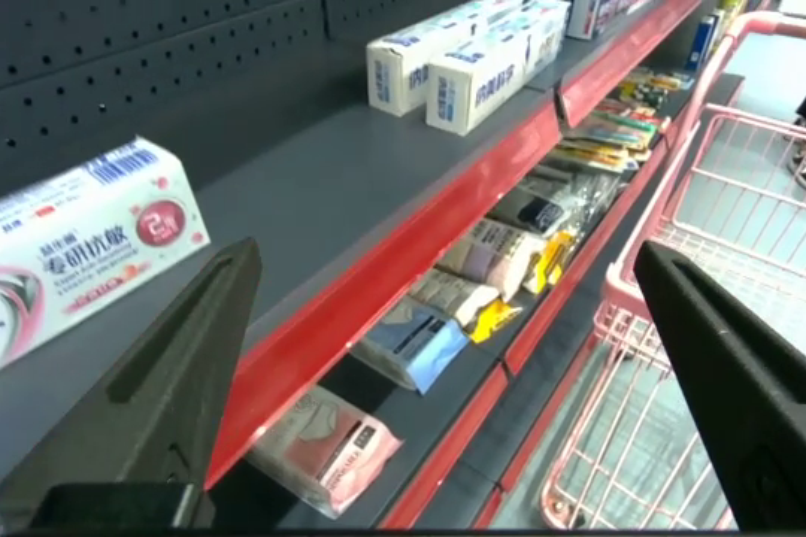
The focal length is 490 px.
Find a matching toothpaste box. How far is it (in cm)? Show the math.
Pixel: (64, 261)
Edges: (7, 197), (81, 321)
Size in the image = √((81 - 7)² + (321 - 197)²) = 144 px
Physical size ≈ 6.9 cm
Depth = focal length · physical size / size in the image = 490 · 6.9 / 144 = 23.5 cm
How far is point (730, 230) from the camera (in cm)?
169.9
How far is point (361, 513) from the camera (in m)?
0.595
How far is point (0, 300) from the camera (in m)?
0.226
